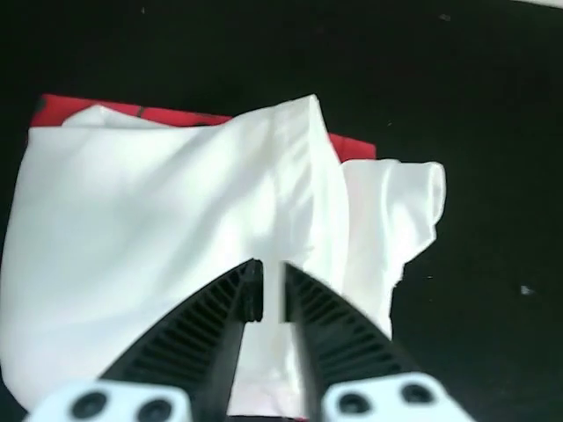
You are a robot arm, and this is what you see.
more distant: point (3,106) or point (500,316): point (500,316)
point (417,116) / point (539,34) distance (centimetres): 13.3
3D dist point (500,316) to point (354,69) (centimetres): 18.4
point (436,353) observed depth (centimetres): 23.9
estimated depth of point (354,69) (centimetres): 26.2
Euclidean point (436,353)–point (468,308) (centimetres): 3.6
point (539,34) observed depth (centimetres): 30.2
point (468,308) camera range (centimetres): 24.9
